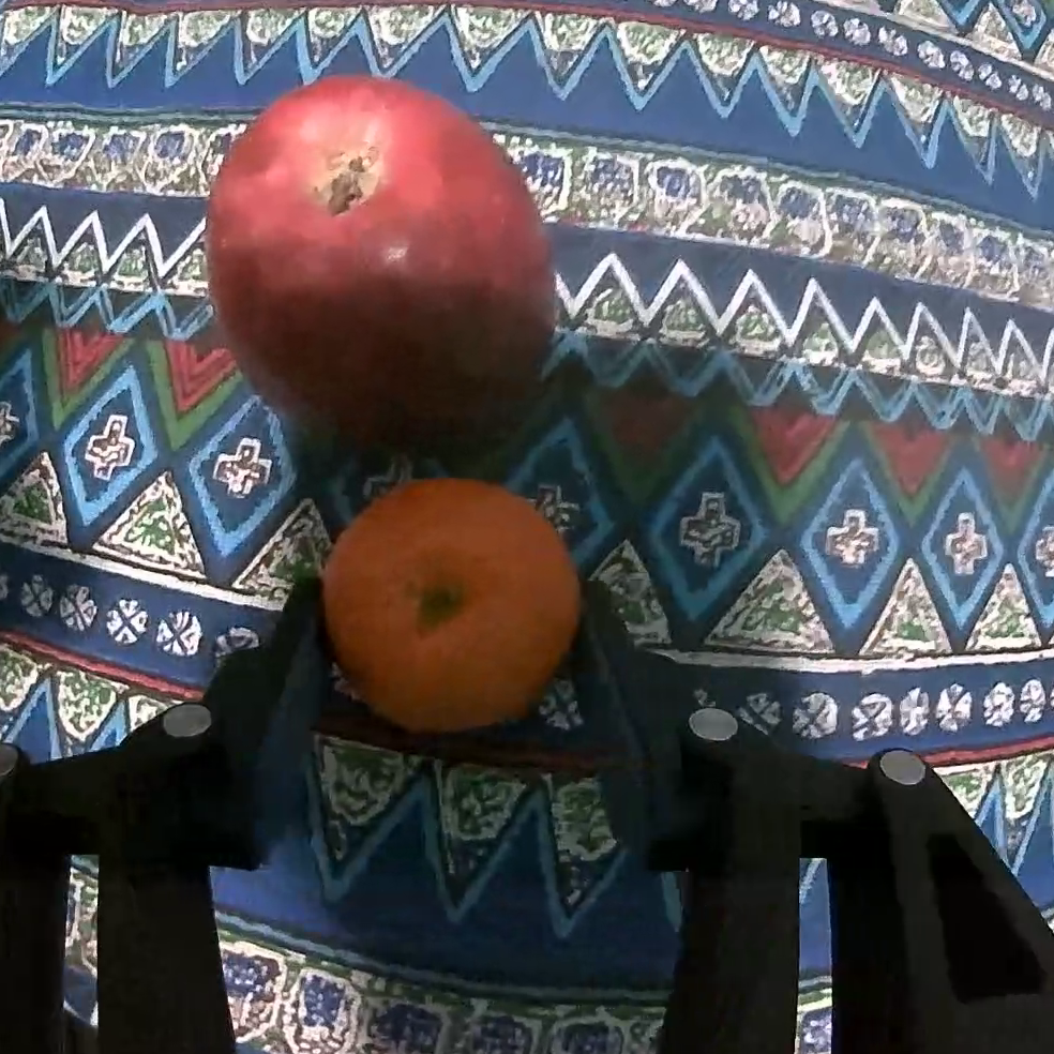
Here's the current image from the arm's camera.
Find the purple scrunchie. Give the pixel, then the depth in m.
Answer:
Not in frame.
Locate a small round orange fruit and estimate the distance from the camera (m).
Answer:
(x=450, y=604), 0.09 meters
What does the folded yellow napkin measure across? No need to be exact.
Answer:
No folded yellow napkin in view.
Find a patterned blue tablecloth and give the pixel.
Answer:
(x=905, y=385)
